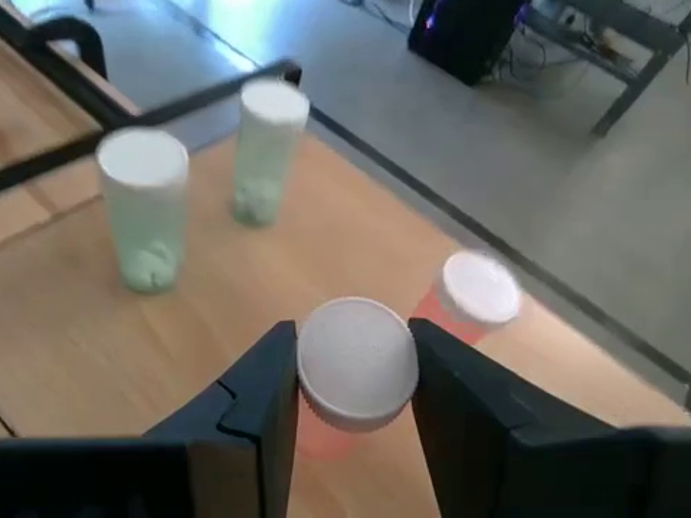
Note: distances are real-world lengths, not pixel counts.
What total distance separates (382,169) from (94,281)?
6.038 feet

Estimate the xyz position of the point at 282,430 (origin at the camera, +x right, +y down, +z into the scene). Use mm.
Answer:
(-11, 29, 77)

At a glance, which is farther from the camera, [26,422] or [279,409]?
[26,422]

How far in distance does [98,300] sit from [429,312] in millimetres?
122

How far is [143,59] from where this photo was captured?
196.3 cm

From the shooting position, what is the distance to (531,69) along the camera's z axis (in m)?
2.931

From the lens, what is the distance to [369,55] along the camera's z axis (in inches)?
100.60

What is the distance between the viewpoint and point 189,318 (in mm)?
177

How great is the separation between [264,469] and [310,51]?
2.608 metres

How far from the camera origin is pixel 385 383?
8.8 centimetres

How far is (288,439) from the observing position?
85mm

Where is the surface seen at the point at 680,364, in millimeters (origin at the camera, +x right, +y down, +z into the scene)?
(1186, 377, 1736)

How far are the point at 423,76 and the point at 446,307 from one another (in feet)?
8.699

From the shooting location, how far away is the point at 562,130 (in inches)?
101.99

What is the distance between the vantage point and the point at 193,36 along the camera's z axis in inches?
86.65

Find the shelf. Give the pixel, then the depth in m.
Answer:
(30,359), 0.149 m

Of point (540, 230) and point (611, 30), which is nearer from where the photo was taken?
point (540, 230)

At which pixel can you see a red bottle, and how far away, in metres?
(356, 366), 0.090 metres

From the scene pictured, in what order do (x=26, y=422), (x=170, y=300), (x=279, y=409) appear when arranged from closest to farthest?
1. (x=279, y=409)
2. (x=26, y=422)
3. (x=170, y=300)
